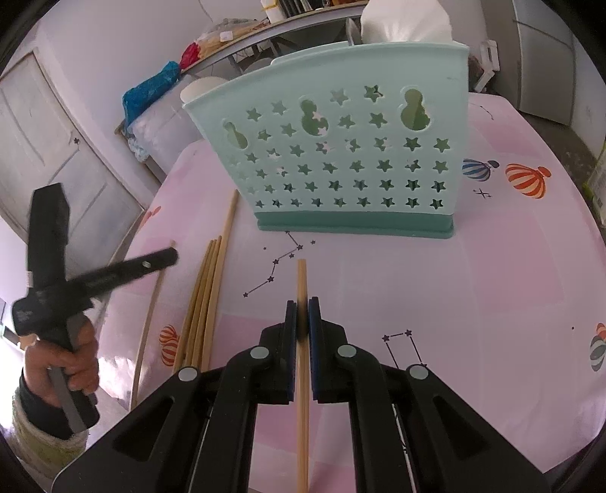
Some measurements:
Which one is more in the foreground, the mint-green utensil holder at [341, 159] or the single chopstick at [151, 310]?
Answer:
mint-green utensil holder
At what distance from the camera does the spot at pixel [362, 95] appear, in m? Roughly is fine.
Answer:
0.10
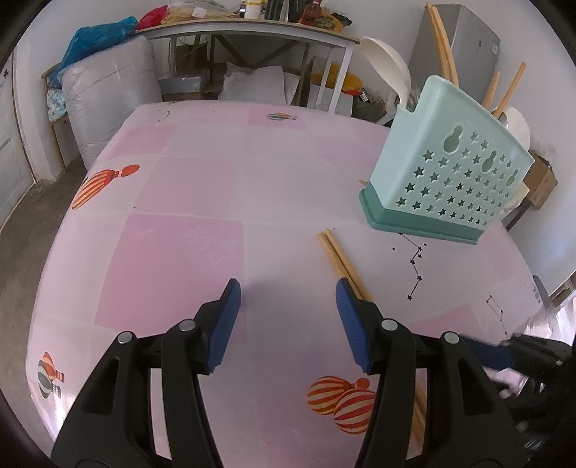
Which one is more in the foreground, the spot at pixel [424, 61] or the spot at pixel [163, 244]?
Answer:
spot at pixel [163, 244]
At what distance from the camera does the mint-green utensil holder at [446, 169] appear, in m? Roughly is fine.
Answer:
0.14
